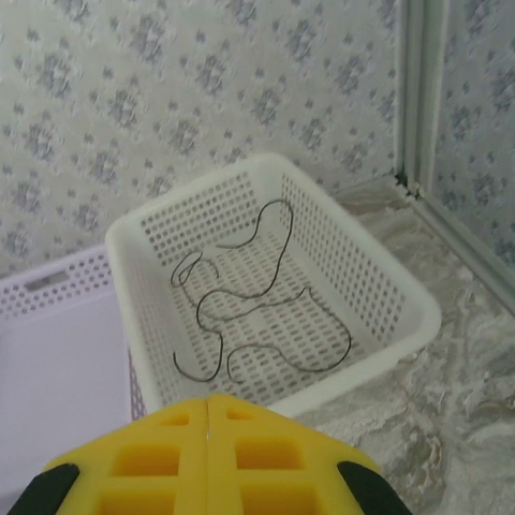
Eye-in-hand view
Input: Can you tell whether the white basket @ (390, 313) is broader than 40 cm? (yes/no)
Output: No.
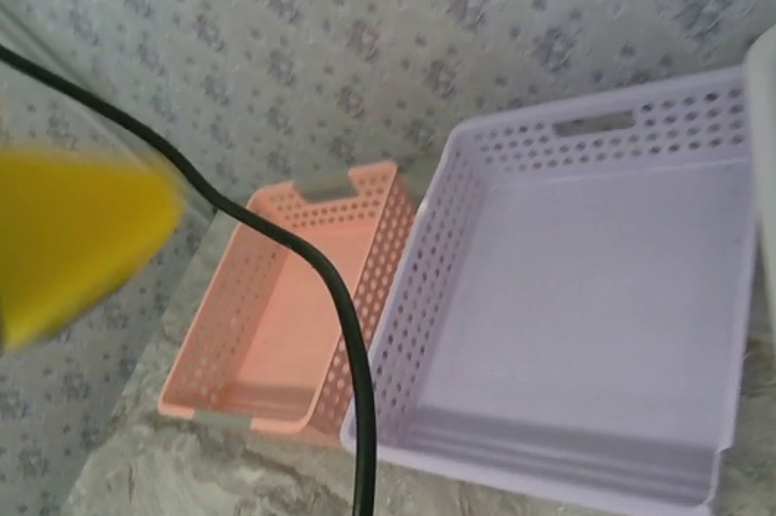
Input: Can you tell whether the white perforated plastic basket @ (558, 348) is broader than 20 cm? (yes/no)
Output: Yes.
